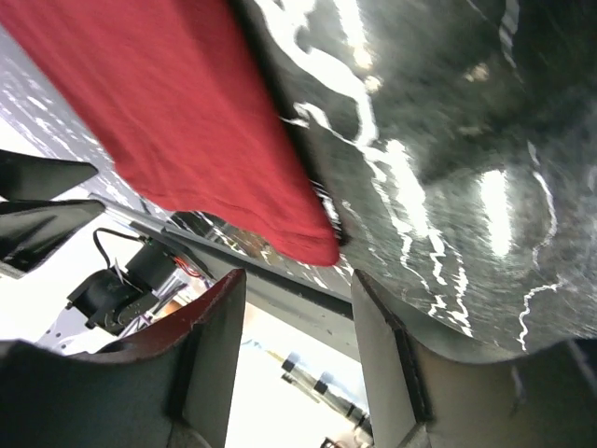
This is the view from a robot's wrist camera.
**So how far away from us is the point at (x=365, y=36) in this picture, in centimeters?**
9.5 cm

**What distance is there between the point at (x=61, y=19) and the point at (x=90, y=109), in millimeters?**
77 mm

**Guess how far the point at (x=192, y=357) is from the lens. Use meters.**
0.078 m

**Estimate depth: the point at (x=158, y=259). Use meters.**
0.550 m

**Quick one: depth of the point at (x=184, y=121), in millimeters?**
183 mm

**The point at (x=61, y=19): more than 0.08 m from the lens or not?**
yes

